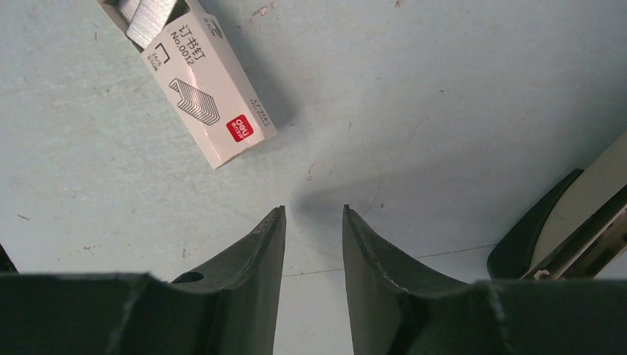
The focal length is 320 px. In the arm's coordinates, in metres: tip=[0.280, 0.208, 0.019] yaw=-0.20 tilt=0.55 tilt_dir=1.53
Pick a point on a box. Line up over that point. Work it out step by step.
Box: at (190, 59)
Where the gripper would land: (314, 205)
Error right in the picture ≈ -0.044 m
Error up in the picture ≈ 0.068 m
Picture right, in the arm's axes = (cos(yaw), sin(yaw)) = (cos(-0.20), sin(-0.20)) = (0.980, -0.199)
Picture up, in the arm's axes = (-sin(yaw), cos(yaw)) = (0.199, 0.980)
Move = error right * picture right + error up * picture up = -0.044 * (0.980, -0.199) + 0.068 * (0.199, 0.980) = (-0.030, 0.075) m
Target = tip + move = (0.280, 0.208) + (-0.030, 0.075) = (0.250, 0.283) m
Length of the move = sqrt((-0.030)^2 + 0.075^2) = 0.081 m
Lined up before moving (within 0.02 m)? 0.081 >= 0.02, so no
